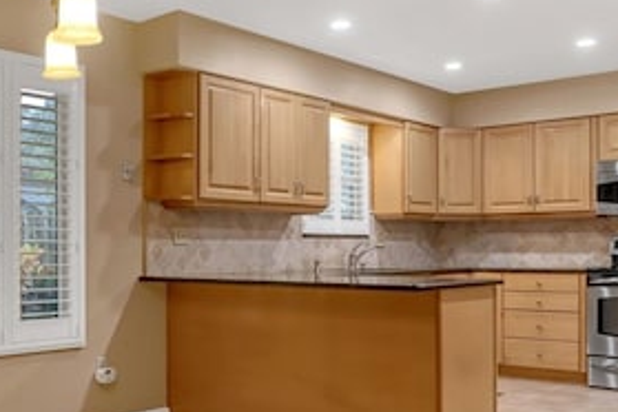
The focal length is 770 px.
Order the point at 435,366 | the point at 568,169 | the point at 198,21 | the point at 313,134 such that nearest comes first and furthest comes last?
the point at 435,366
the point at 198,21
the point at 313,134
the point at 568,169

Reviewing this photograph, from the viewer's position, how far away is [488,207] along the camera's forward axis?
24.5 feet

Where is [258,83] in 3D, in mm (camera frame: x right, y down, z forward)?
(-366, -853, 5379)

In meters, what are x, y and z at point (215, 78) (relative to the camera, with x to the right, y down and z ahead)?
(-0.62, -0.83, 5.05)

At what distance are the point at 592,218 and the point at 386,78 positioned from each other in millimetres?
2305

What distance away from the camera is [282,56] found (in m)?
5.61

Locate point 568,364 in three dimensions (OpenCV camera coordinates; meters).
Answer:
(2.15, 1.33, 6.67)

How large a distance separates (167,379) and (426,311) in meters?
2.04

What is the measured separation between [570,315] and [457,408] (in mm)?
3063

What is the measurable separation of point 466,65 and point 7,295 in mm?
4132

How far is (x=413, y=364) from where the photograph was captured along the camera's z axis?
3.94m

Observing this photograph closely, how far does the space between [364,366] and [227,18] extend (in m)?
2.41

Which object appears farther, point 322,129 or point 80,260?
point 322,129

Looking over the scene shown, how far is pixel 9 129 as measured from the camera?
4165 mm

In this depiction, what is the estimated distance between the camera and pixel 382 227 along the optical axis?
7.26m

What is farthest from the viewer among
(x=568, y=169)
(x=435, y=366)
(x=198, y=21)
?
(x=568, y=169)

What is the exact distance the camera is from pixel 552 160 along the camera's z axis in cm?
713

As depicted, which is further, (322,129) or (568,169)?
(568,169)

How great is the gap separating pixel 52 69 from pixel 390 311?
2.09 metres

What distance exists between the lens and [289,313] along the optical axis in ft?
14.6

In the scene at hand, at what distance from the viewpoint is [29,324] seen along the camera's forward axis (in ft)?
13.9

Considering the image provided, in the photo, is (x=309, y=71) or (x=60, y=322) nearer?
(x=60, y=322)

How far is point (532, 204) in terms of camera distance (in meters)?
7.22
